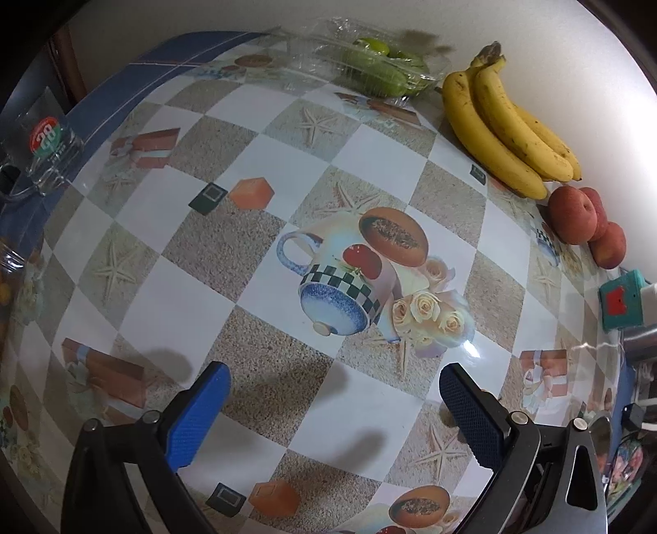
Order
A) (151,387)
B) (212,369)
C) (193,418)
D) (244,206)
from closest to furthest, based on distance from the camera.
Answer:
(193,418) → (212,369) → (151,387) → (244,206)

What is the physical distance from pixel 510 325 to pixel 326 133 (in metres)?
0.219

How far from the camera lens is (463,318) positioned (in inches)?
6.37

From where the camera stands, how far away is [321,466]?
12.4cm

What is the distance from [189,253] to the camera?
0.469 ft

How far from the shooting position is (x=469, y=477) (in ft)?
0.435

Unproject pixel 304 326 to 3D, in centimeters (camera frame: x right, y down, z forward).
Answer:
(-1.6, 2.1, 14.5)

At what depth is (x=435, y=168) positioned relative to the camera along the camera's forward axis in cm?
19.1

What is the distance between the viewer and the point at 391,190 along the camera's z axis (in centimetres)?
17.7

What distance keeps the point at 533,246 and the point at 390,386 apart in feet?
0.666

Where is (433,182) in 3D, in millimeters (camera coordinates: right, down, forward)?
(84, -89, 186)

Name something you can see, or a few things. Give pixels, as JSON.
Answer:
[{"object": "glass cup", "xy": [47, 144]}]

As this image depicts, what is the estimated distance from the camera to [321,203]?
16.5 centimetres

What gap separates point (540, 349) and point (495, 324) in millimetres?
70

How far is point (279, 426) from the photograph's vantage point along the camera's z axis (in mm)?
127

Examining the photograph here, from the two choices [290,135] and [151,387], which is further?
[290,135]

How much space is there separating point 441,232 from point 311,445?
0.171m

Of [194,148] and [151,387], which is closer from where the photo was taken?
[151,387]
